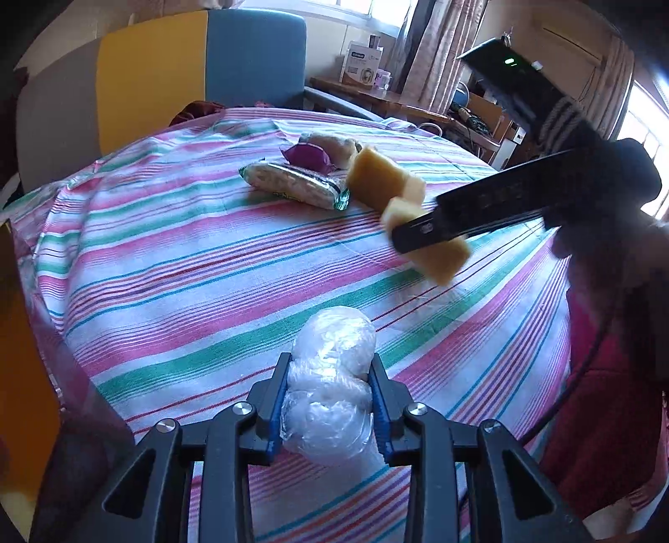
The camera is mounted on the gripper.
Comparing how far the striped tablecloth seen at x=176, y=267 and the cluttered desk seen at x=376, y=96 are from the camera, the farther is the cluttered desk.
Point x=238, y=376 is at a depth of 4.9 in.
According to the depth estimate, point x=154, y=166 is 9.1 in from the camera.
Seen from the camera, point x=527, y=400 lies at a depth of 5.6 in.
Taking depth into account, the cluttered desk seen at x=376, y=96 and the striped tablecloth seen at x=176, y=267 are 38.5 in apart.
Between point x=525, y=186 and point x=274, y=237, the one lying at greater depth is point x=274, y=237.
